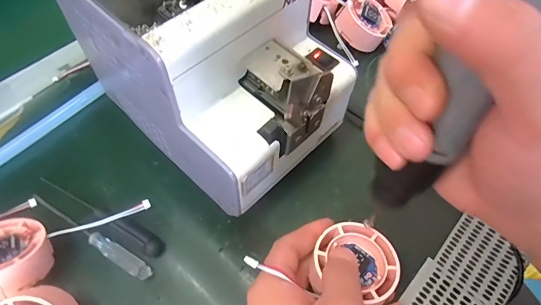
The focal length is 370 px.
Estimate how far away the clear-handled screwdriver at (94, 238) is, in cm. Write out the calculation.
Opposite edges: (33, 195), (151, 276)
Real size parallel to the image plane: about 10.7 cm
Apparent size = sqrt((151 - 33)^2 + (276 - 195)^2) = 143 px
Distance from the camera = focal length * real size / apparent size = 370 * 10.7 / 143 = 27.7 cm
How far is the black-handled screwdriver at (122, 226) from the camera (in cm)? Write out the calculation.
Opposite edges: (40, 177), (152, 257)
Real size parallel to the image plane: about 10.6 cm
Apparent size = sqrt((152 - 40)^2 + (257 - 177)^2) = 138 px
Distance from the camera = focal length * real size / apparent size = 370 * 10.6 / 138 = 28.4 cm
